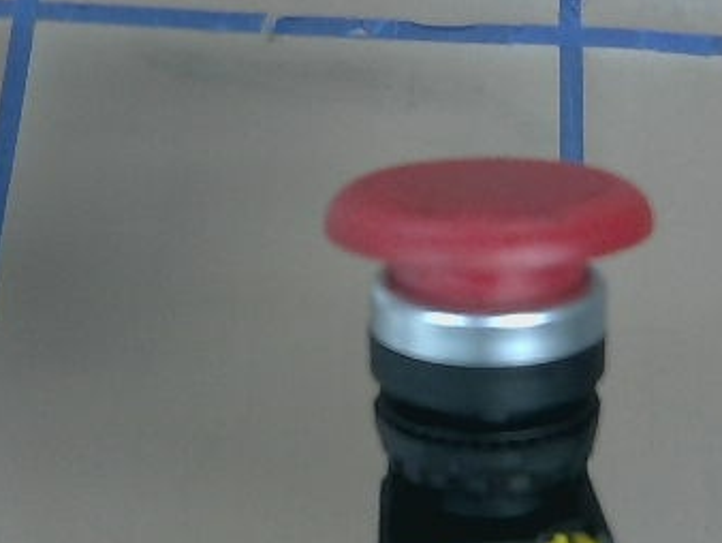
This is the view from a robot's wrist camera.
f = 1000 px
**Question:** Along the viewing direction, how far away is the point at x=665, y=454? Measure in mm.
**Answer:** 382 mm

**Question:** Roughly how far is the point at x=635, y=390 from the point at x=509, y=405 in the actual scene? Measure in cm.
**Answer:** 29.0 cm

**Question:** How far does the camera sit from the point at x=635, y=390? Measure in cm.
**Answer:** 38.9 cm

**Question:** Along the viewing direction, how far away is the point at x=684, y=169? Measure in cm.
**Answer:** 41.6 cm

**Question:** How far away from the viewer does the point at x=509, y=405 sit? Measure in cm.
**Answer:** 11.6 cm

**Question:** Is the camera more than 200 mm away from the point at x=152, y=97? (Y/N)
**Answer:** Y

